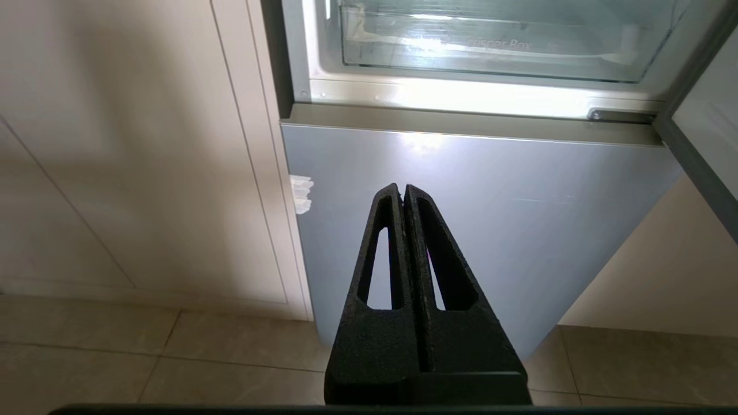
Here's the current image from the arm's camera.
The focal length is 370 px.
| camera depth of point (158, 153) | 28.2 in |
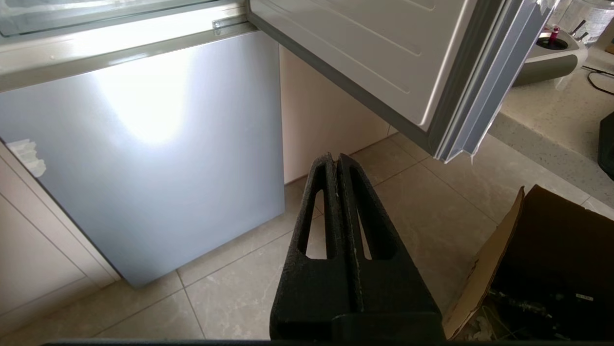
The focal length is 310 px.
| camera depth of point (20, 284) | 35.8 in |
